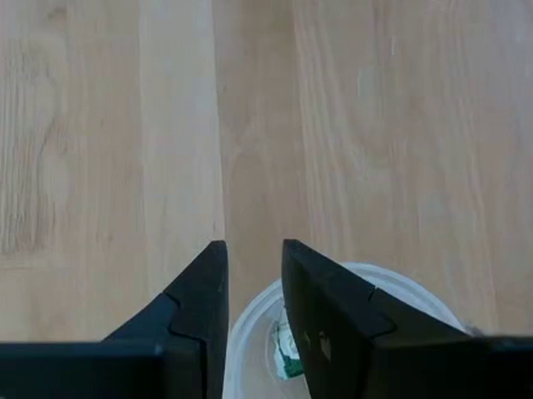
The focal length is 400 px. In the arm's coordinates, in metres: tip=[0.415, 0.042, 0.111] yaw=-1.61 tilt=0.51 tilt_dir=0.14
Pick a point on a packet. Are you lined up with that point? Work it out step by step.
Packet: pixel (285, 349)
Spot straight below the gripper: (254, 248)
Gap right in the picture ≈ 0.016 m
Gap up in the picture ≈ -0.052 m
Picture right, in the arm's axes = (cos(yaw), sin(yaw)) = (cos(-1.61), sin(-1.61)) = (-0.039, -0.999)
Picture up, in the arm's axes = (-sin(yaw), cos(yaw)) = (0.999, -0.039)
Move = gap right * picture right + gap up * picture up = 0.016 * (-0.039, -0.999) + (-0.052) * (0.999, -0.039) = (-0.053, -0.014) m
Goal = tip + move = (0.415, 0.042) + (-0.053, -0.014) = (0.362, 0.028) m
Length of the move = sqrt((-0.053)^2 + (-0.014)^2) = 0.055 m
Lined up (within 0.02 m)? 0.055 >= 0.02, so no
